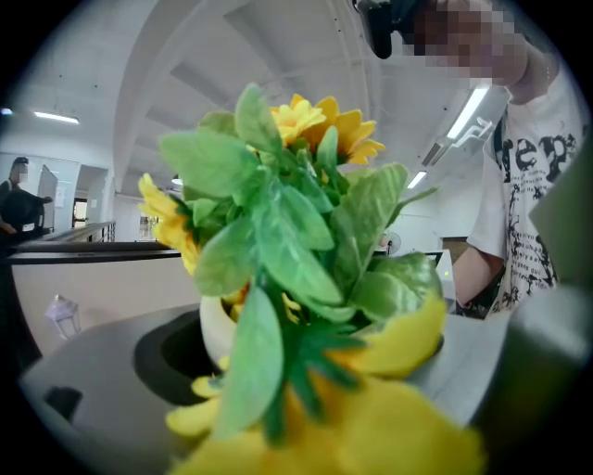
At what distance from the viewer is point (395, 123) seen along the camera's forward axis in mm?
2119

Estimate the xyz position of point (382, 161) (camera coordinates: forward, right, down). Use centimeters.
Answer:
(341.3, 249.7, -215.2)

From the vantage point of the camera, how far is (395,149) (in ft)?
9.299

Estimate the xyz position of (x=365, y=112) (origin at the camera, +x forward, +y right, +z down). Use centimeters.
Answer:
(204.5, 135.9, -242.5)

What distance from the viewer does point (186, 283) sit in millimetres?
399

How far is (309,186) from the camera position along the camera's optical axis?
94 millimetres

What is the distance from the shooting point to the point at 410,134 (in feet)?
7.378

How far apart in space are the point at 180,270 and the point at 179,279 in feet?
0.106

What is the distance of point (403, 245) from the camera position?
4.163 meters

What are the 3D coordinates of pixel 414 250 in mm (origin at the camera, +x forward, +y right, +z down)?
(3993, 4114, 504)

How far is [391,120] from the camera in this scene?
2066 millimetres

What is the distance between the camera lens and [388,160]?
10.825ft

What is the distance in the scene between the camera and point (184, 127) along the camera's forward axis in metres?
2.317
